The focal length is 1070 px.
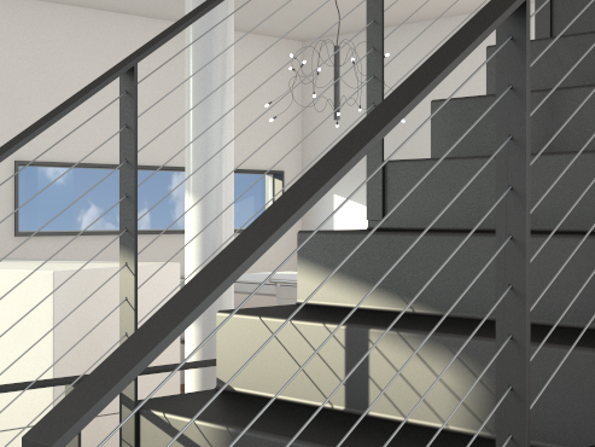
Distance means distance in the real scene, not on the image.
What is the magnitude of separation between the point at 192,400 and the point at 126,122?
564 millimetres

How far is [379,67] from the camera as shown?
8.43 ft

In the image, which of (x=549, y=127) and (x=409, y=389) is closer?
(x=409, y=389)

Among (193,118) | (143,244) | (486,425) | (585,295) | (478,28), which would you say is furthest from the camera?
(143,244)

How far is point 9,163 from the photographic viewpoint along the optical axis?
5640 mm

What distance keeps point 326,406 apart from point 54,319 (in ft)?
5.71

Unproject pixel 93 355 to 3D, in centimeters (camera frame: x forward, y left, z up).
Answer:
(373, 72, -46)

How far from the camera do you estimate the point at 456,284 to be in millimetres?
2130

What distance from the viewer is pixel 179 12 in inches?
242

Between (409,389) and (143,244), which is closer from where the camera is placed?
(409,389)

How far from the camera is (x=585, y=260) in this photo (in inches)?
76.1

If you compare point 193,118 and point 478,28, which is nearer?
point 478,28

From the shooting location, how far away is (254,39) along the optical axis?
272 inches

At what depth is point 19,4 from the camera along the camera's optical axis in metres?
5.68

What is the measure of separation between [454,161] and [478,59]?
394cm

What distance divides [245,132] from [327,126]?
22.5 inches

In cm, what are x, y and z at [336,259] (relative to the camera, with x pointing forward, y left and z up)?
(235, -8, -8)

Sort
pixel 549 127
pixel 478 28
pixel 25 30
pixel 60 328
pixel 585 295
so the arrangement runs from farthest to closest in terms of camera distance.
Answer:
1. pixel 25 30
2. pixel 60 328
3. pixel 549 127
4. pixel 585 295
5. pixel 478 28

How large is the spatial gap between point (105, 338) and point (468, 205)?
71.1 inches

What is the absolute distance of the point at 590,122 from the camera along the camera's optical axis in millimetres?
2468

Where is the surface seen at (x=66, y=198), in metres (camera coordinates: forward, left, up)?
(6.01, 1.31, 0.14)

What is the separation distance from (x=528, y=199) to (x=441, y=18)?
16.9 feet

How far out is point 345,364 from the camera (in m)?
2.01
